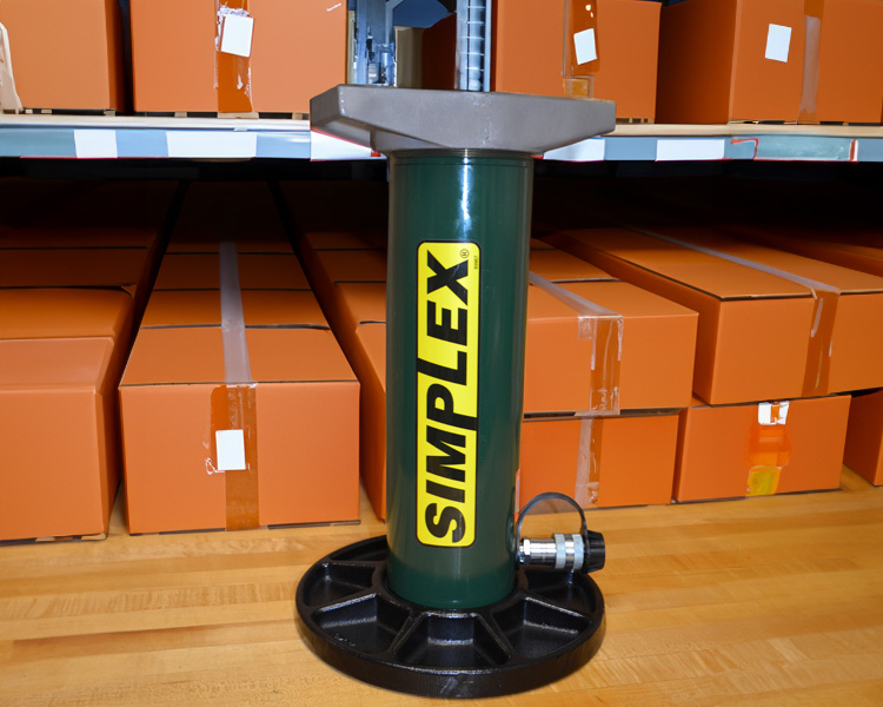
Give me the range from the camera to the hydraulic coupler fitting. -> 118.5 cm
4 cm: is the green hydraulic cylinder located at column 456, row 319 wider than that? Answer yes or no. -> yes
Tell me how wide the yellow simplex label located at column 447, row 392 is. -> 4.7 cm
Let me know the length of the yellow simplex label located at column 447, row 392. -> 24.0 cm
